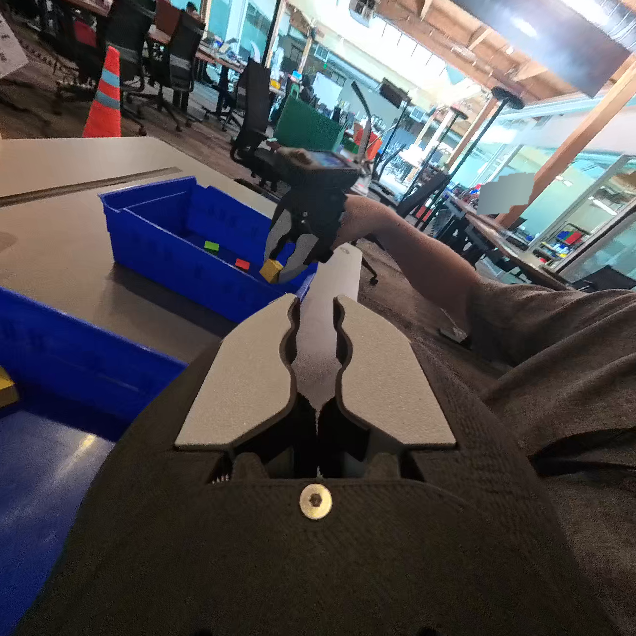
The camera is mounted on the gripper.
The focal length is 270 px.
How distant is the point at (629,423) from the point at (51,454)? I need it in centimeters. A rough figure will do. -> Around 51 centimeters, point to point.
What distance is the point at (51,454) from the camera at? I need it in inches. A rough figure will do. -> It's 9 inches away.
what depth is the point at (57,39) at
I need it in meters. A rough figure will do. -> It's roughly 2.23 meters from the lens.
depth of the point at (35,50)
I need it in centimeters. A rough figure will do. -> Roughly 283 centimeters.
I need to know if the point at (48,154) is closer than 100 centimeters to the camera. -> yes
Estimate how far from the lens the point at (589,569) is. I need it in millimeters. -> I'd estimate 219 millimeters.
